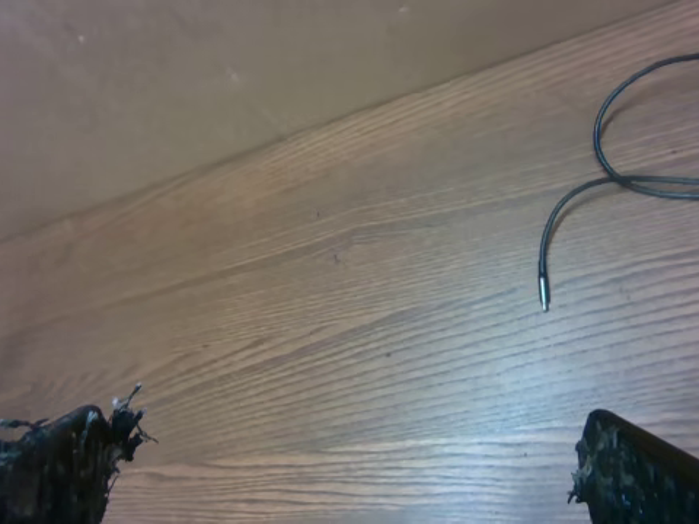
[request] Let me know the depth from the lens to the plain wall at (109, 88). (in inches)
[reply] approximately 20 inches
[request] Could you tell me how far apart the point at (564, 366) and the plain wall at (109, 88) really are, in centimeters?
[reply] approximately 54 centimeters
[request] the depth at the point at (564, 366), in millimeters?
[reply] approximately 394 millimeters
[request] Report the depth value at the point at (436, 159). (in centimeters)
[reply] approximately 51 centimeters
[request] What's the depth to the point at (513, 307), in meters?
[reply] approximately 0.43 meters
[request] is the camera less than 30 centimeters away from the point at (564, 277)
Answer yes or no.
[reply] no
